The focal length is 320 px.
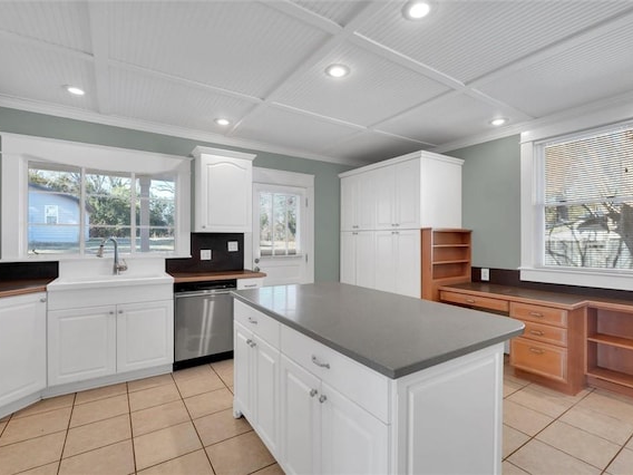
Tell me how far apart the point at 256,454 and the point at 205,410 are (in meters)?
0.69

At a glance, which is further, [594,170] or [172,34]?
[594,170]

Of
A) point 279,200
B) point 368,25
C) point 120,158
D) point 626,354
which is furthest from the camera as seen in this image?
point 279,200

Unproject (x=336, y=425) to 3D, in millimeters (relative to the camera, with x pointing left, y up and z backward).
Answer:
(-80, -755, -1291)

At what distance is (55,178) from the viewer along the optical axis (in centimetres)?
317

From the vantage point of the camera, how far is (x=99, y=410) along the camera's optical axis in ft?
8.10

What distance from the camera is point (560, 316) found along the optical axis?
8.74ft

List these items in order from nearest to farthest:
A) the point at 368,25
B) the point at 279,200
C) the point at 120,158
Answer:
1. the point at 368,25
2. the point at 120,158
3. the point at 279,200

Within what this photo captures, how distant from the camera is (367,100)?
2.85m

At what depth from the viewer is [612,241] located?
287cm

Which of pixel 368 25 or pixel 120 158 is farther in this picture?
pixel 120 158

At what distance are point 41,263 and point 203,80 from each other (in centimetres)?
229

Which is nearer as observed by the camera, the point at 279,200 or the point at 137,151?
the point at 137,151

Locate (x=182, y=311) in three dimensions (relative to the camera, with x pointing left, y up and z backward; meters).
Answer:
(1.31, -0.73, -3.18)

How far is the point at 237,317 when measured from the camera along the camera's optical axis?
227cm

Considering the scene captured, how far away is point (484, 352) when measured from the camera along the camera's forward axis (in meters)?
1.34

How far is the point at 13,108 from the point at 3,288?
163 centimetres

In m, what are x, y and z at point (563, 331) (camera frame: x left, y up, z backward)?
(-2.06, -0.79, -2.65)

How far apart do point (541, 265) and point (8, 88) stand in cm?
514

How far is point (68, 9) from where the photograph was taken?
1757 millimetres

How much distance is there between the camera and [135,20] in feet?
5.95

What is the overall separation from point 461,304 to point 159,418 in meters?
3.11

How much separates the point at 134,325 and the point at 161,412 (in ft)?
2.86
